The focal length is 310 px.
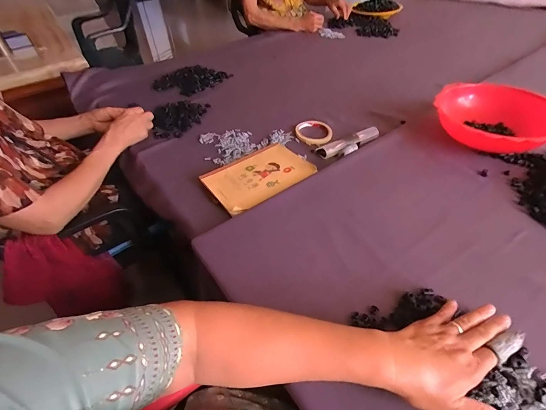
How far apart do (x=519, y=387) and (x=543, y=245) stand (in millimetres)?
257

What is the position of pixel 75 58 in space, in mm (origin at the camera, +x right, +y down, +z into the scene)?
(-911, -674, 1419)

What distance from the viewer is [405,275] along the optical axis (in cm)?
47.5

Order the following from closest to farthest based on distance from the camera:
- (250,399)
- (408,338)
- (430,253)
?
(408,338) < (250,399) < (430,253)

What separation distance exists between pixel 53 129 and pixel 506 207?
3.520 ft

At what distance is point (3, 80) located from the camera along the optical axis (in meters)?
1.401

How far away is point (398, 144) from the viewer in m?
0.706

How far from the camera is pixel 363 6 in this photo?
157.8 centimetres

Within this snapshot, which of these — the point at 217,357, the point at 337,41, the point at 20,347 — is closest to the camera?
the point at 20,347

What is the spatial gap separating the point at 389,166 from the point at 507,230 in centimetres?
23.4

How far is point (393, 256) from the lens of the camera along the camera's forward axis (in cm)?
49.9

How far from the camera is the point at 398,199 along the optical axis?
1.923ft

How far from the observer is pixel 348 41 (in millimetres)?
1345

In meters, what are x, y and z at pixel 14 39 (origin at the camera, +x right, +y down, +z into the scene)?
(-1.377, -0.882, 1.640)

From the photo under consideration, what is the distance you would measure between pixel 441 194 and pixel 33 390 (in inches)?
24.88

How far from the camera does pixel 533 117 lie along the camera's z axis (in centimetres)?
69.5

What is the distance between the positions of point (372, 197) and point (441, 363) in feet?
1.054

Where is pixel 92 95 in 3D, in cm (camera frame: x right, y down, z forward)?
(-66.1, -40.2, 112.8)

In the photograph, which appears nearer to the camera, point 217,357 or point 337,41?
point 217,357

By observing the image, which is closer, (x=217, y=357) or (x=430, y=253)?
(x=217, y=357)

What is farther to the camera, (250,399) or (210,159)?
(210,159)

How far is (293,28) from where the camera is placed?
1404mm

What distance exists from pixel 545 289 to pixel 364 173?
33.6cm
